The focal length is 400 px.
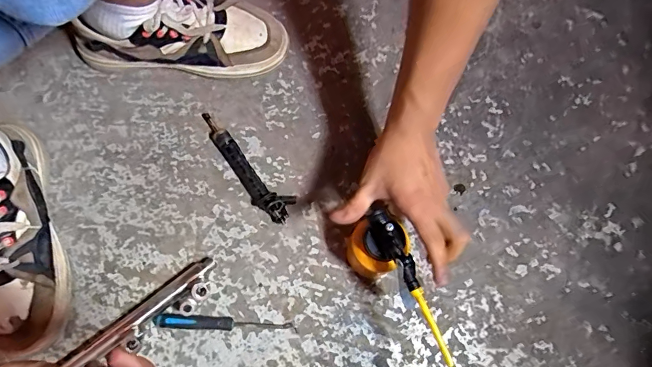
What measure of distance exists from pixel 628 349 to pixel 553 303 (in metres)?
0.099

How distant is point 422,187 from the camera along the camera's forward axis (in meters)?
0.386

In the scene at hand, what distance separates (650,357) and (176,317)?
560mm

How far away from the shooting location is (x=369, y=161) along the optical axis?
41.4cm

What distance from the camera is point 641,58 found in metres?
0.591

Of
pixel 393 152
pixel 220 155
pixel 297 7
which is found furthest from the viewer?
pixel 297 7

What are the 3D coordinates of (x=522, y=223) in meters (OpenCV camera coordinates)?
(0.248, 0.051, 0.515)

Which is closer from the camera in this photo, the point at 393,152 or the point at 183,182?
the point at 393,152

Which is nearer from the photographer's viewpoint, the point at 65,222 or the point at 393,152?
the point at 393,152

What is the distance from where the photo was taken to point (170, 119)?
531mm

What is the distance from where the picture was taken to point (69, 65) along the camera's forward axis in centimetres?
54.9

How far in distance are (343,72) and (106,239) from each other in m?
0.375

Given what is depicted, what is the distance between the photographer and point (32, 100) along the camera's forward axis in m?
0.532

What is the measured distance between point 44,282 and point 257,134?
298 millimetres

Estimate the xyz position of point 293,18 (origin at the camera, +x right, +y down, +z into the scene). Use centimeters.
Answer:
(-4.8, -22.9, 58.0)

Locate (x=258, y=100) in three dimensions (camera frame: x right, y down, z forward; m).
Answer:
(-0.092, -0.110, 0.547)

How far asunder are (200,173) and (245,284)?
0.153 meters

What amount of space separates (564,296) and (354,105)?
0.354 m

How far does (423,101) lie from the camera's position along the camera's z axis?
1.250 feet

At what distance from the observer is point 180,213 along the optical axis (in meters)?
0.495

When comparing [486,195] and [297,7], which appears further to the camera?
[297,7]

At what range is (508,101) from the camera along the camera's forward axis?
56.6 cm

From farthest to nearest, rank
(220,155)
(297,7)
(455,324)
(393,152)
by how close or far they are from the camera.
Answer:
(297,7), (220,155), (455,324), (393,152)
